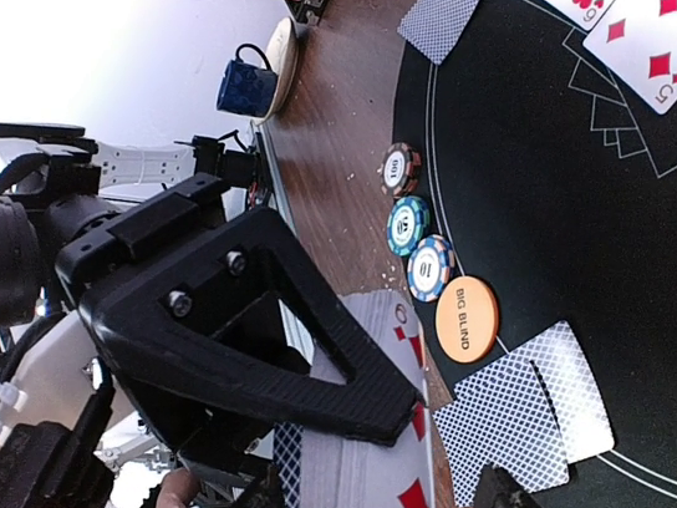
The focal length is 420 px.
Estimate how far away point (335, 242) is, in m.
0.405
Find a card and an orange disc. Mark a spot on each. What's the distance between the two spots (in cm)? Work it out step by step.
Card: pixel (672, 18), depth ~ 12.7 cm
Orange disc: pixel (467, 311), depth ~ 23.1 cm
Difference across the image ~ 15.1 cm
Depth difference = 23.1 - 12.7 = 10.4 cm
Distance = sqrt(difference across the image**2 + depth difference**2) = sqrt(15.1**2 + 10.4**2) = 18.3 cm
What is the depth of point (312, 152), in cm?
48.7
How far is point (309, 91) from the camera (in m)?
0.524
